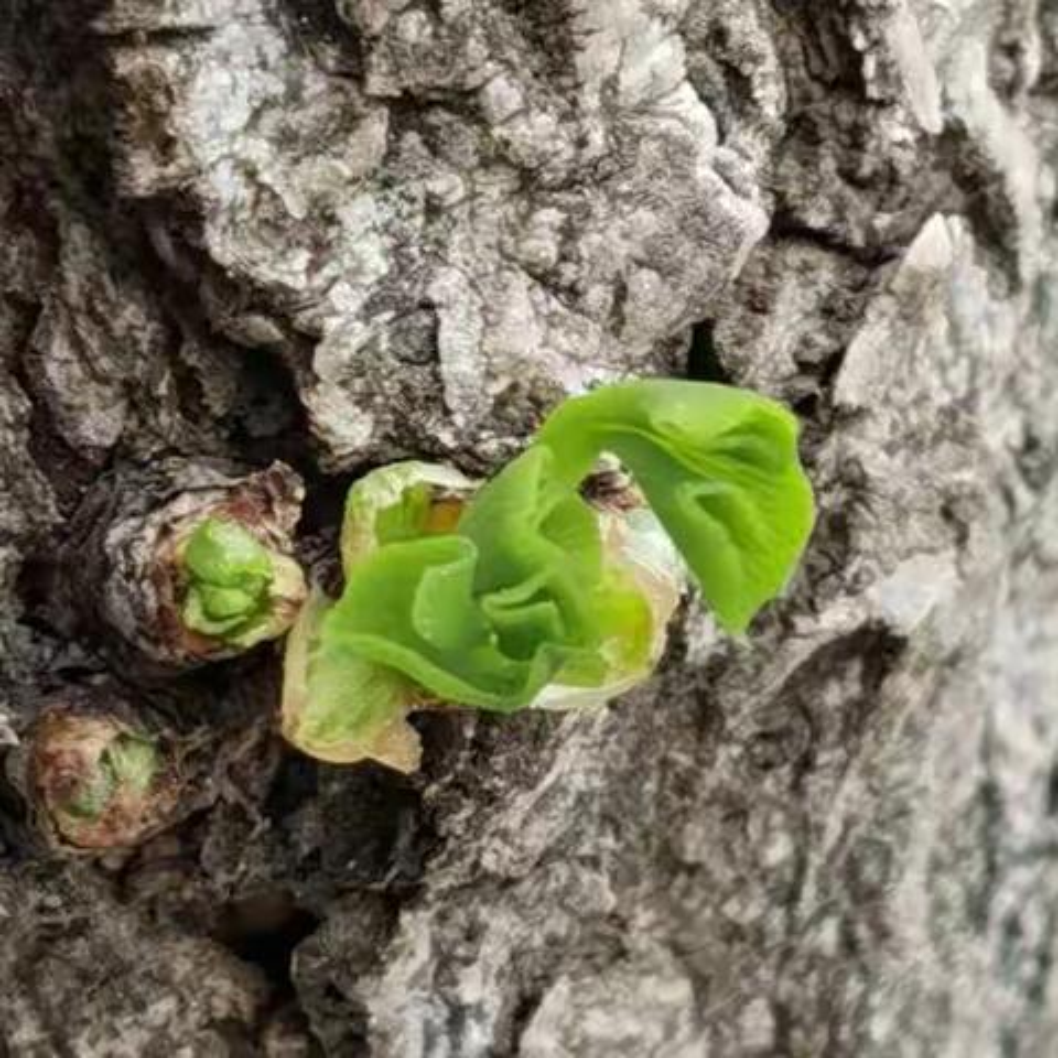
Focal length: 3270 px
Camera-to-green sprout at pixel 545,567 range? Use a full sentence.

Seen from the camera, the green sprout at pixel 545,567 lies at a depth of 124mm.

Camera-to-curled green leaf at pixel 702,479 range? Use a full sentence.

Seen from the camera, the curled green leaf at pixel 702,479 lies at a depth of 127mm.

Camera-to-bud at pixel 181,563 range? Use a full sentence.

Seen from the camera, the bud at pixel 181,563 lies at a depth of 129mm.

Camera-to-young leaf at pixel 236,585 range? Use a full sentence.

Seen from the camera, the young leaf at pixel 236,585 lies at a depth of 128mm.

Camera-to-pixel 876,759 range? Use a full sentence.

Seen from the camera, pixel 876,759 lies at a depth of 161mm.

